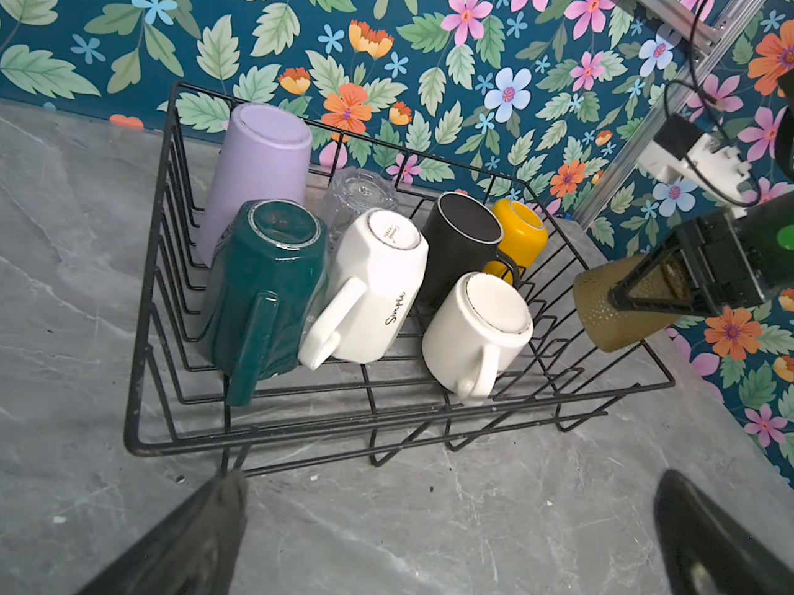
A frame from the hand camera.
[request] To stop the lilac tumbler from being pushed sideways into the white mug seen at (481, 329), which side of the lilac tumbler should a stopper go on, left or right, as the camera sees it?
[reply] right
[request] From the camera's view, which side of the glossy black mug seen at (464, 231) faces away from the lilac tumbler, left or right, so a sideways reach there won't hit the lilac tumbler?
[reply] right
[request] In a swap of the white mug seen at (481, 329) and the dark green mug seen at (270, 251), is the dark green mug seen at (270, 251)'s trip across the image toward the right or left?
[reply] right
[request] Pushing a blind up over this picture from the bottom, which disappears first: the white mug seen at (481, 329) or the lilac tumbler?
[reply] the white mug
